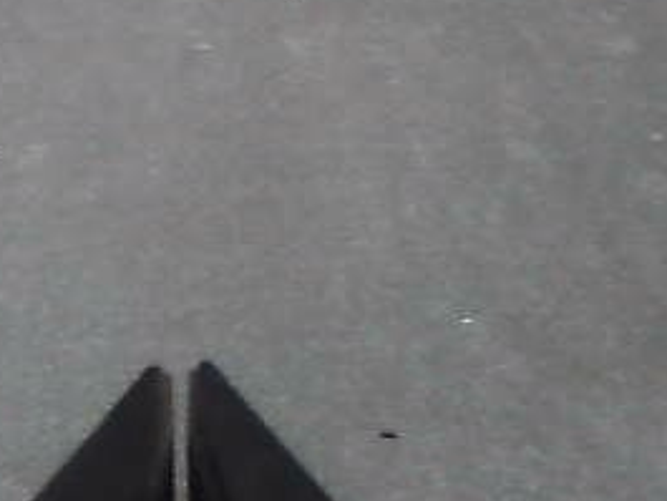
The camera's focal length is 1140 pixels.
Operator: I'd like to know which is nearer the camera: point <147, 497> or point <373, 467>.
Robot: Point <147, 497>
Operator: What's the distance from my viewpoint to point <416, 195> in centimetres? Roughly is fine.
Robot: 36 centimetres
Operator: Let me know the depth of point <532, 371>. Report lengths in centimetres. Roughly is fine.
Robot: 30 centimetres
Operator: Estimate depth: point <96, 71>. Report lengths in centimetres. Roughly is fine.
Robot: 40 centimetres
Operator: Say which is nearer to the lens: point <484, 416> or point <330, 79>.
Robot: Point <484, 416>
